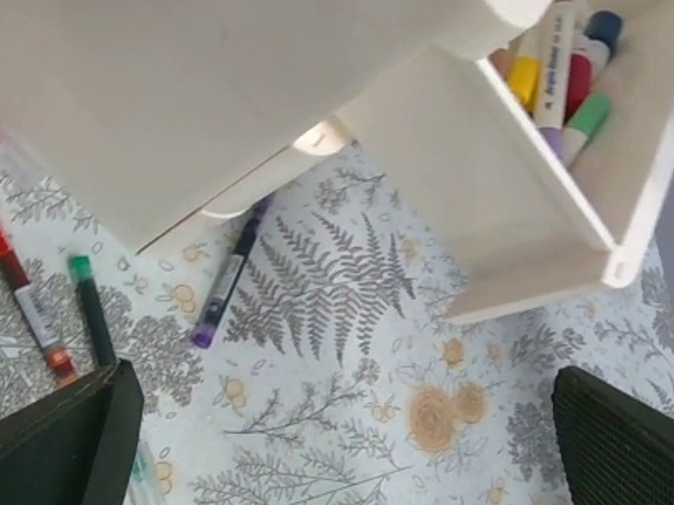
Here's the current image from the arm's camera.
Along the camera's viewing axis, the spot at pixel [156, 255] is 39.4 centimeters out.
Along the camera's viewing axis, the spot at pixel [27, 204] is 35.9 centimeters out.
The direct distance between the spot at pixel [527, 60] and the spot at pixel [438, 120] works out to 11.2 centimeters.
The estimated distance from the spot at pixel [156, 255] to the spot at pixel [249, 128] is 14.5 centimeters.
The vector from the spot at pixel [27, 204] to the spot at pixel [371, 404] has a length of 23.6 centimeters.
